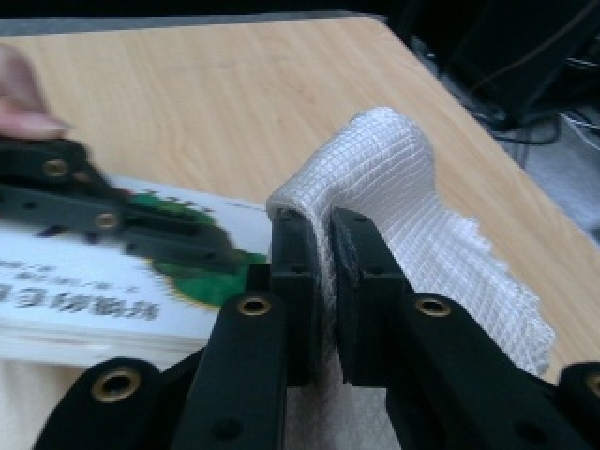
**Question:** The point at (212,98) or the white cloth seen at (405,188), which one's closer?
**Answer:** The white cloth seen at (405,188).

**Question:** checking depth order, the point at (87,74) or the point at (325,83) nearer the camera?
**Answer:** The point at (87,74).

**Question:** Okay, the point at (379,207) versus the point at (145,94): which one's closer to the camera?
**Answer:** The point at (379,207).

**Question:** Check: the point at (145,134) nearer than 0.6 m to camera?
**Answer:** Yes.

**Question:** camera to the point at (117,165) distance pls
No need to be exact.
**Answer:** Approximately 0.34 m.

